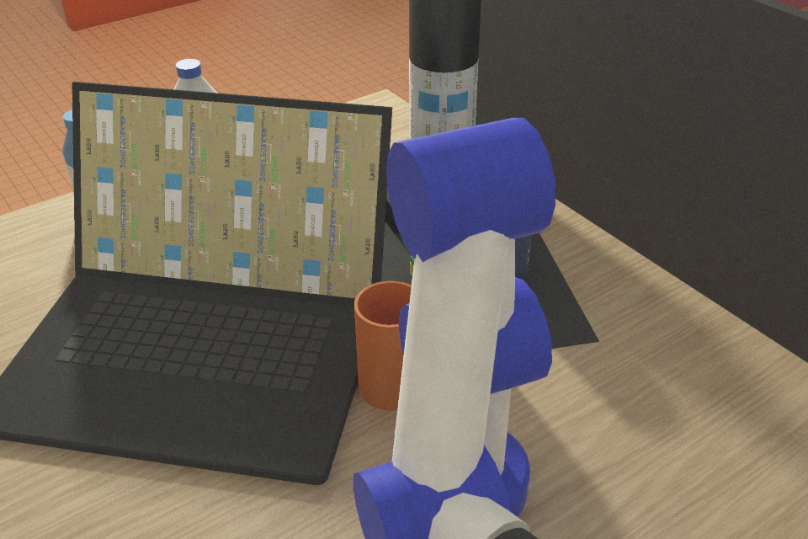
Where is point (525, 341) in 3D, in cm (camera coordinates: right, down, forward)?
(8.9, 5.3, 65.6)

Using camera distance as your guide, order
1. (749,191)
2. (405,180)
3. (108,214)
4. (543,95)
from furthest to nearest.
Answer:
(543,95) > (749,191) > (108,214) > (405,180)

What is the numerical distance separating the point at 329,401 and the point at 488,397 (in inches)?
10.55

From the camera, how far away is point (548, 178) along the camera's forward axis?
23.48 inches

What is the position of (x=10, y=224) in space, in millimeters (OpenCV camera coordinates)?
(-494, -57, 1123)

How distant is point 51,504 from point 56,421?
0.089 metres

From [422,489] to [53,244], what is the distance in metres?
0.671

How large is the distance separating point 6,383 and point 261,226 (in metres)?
0.300

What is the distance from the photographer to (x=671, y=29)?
3.698ft

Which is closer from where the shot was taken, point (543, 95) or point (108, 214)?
point (108, 214)

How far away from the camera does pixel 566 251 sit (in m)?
1.071

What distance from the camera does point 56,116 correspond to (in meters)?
3.046

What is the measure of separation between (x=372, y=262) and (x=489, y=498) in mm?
389

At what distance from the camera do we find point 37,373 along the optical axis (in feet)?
2.939

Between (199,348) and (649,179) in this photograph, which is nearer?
(199,348)

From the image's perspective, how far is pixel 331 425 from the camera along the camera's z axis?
839mm

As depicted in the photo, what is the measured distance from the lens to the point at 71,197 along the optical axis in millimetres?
1171

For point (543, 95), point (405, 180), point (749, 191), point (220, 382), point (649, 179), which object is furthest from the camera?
point (543, 95)

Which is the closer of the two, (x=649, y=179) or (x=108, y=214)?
(x=108, y=214)

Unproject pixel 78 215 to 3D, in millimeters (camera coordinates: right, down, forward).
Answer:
(-365, -61, 1005)

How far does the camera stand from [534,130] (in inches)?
23.79

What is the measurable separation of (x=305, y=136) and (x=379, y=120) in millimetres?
81

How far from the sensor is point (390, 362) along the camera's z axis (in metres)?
0.830
